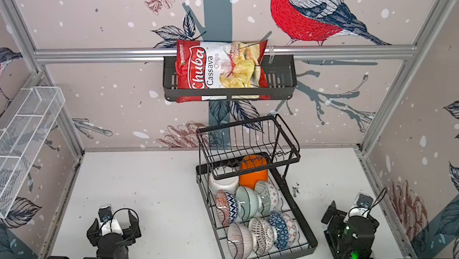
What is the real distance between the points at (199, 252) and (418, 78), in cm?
90.5
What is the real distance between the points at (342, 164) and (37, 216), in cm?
114.2
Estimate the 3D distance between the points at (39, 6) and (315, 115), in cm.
99.1
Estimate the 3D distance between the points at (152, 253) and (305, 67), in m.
0.786
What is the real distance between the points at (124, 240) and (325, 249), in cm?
61.8
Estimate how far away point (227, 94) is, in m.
0.907
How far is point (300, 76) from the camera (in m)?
1.037
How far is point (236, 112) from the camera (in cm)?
116.0
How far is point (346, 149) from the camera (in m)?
1.231
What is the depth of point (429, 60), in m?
0.922
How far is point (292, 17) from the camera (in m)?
0.899
